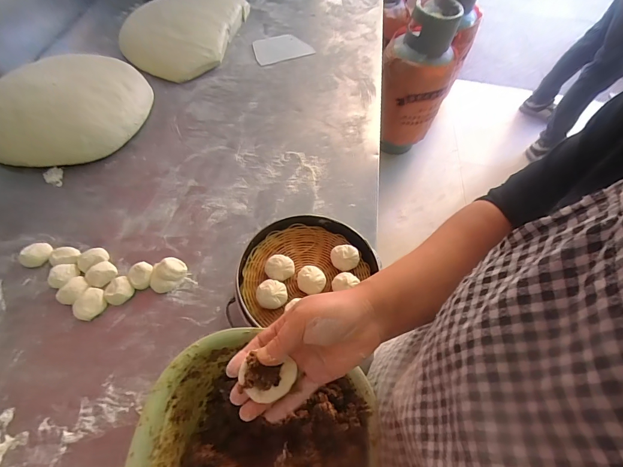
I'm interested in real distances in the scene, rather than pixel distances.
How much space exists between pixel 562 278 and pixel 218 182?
0.538m

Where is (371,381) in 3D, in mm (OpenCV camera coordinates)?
(67, 166, 384)

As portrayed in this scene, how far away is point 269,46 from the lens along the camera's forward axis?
0.865 metres

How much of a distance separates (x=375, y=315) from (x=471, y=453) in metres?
0.137

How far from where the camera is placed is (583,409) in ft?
0.484

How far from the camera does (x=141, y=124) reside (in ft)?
2.183

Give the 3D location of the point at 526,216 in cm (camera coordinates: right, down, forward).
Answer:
(20.4, -1.6, 32.4)

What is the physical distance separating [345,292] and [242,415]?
5.58 inches

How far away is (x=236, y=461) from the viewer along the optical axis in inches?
14.78

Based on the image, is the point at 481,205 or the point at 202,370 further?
the point at 202,370

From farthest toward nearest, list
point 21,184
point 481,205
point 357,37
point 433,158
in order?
point 433,158
point 357,37
point 21,184
point 481,205

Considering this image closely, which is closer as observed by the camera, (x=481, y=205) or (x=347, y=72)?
(x=481, y=205)

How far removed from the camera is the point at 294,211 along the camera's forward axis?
594 millimetres

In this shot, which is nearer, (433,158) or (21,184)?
(21,184)

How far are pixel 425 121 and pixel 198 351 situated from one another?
1.453m

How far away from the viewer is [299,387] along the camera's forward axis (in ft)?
1.026

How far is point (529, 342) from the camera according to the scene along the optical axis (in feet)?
0.598

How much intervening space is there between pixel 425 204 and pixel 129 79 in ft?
4.367

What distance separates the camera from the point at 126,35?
0.746 meters

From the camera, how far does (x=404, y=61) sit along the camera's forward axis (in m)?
1.401

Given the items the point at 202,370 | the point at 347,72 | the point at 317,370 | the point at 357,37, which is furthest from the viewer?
the point at 357,37

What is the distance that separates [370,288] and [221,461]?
0.249 metres

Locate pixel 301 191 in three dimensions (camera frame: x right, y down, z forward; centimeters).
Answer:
(-1.8, -7.6, 61.6)
